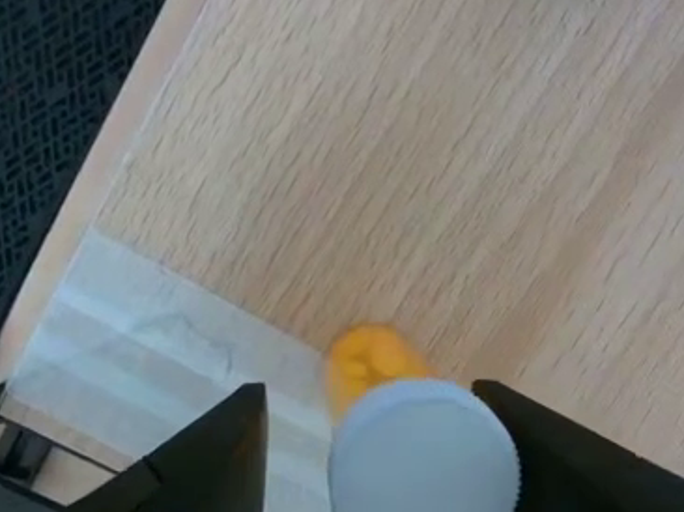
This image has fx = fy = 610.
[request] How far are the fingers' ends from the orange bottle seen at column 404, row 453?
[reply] About 32 millimeters
